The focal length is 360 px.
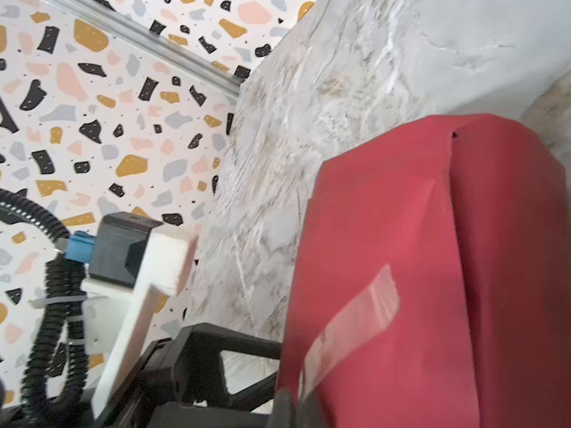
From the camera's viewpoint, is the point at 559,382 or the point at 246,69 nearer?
the point at 559,382

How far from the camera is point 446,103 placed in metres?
0.265

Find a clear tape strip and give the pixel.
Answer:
[350, 322]

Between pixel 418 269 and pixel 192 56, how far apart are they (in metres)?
0.778

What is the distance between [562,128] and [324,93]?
288mm

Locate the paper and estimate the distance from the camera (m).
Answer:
(430,355), 0.129 m

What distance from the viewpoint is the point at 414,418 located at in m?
0.129

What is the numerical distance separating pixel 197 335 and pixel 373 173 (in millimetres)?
154

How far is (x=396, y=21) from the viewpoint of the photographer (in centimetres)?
35.2

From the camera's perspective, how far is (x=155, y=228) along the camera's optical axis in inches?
7.28

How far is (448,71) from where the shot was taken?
0.271 meters

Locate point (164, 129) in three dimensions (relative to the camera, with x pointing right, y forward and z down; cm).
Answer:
(-25.4, 76.7, -17.0)

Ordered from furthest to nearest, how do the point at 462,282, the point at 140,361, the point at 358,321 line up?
the point at 140,361 > the point at 358,321 > the point at 462,282

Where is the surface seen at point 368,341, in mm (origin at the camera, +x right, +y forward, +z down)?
(36, 156, 51)

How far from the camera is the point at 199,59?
797 millimetres

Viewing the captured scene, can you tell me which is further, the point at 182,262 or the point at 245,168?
the point at 245,168

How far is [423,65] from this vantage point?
0.979 ft

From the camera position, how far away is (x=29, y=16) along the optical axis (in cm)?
66.6

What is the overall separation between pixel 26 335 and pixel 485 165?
719 mm
